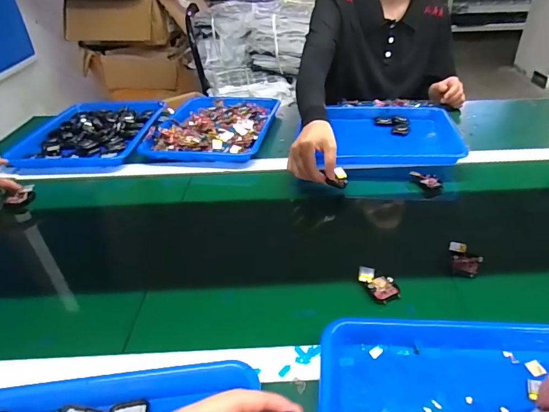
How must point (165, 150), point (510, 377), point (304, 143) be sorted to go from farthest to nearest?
point (165, 150), point (304, 143), point (510, 377)

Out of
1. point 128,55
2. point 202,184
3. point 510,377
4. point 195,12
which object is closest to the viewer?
point 510,377

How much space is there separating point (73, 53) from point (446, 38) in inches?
62.65

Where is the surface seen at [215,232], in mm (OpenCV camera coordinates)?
(-107, 48, 731)

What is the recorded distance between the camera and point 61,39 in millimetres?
1779

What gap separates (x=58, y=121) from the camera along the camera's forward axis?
944mm

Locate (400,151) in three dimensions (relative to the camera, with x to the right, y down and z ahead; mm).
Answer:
(256, -111, 768)

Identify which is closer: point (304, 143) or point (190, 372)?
point (190, 372)

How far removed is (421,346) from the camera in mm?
414

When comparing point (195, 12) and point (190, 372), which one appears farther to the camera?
point (195, 12)

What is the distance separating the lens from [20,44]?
65.41 inches

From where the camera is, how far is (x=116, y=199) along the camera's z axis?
0.752m

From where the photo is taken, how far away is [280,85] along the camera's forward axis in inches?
57.40

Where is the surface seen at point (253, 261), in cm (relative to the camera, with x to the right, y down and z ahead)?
(-3.9, 10.5, 74.5)

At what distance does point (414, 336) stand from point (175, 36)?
1.799m

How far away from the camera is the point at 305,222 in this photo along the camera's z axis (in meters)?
0.736

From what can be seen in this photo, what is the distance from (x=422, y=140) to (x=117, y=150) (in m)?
0.628

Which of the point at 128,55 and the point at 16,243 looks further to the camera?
the point at 128,55

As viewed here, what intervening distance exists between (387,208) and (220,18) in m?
0.969

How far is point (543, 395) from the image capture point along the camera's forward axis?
1.009 feet

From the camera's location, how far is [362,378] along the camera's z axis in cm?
39.4

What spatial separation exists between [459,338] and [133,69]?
1.919 metres

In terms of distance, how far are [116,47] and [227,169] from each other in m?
1.433
